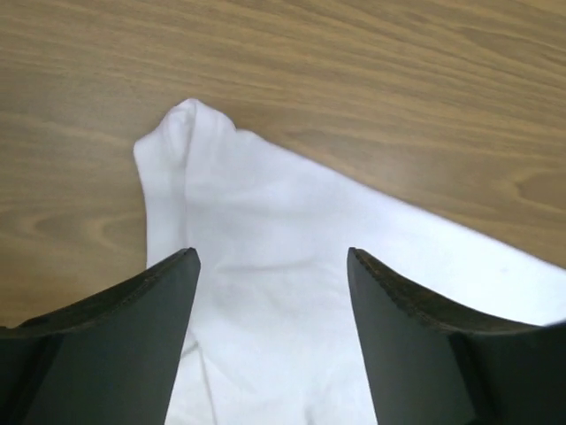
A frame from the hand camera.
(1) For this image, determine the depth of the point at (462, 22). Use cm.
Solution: 23.0
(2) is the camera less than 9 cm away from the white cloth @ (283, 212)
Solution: No
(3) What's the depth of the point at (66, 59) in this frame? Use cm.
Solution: 18.4
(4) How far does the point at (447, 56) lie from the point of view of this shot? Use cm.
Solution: 23.3
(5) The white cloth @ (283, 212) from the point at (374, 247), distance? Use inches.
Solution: 2.8
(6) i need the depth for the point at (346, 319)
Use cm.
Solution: 25.2
